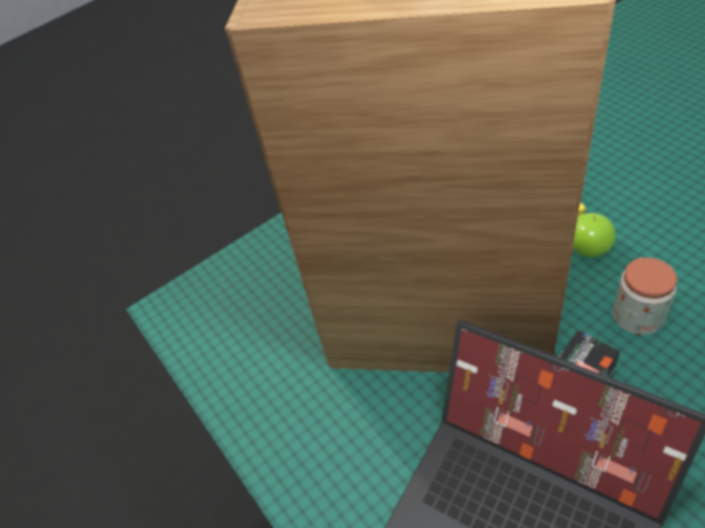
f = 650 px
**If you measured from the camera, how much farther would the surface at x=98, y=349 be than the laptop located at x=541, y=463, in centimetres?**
Roughly 114.9 centimetres

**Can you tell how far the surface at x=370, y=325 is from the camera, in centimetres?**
Roughly 101.8 centimetres

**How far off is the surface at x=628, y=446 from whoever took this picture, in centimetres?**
Roughly 86.1 centimetres

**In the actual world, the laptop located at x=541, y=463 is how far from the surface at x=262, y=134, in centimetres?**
Roughly 61.2 centimetres

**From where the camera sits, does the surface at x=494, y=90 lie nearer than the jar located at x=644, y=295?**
Yes

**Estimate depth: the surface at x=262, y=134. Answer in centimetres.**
Roughly 74.8 centimetres

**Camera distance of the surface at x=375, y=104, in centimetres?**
Roughly 69.8 centimetres

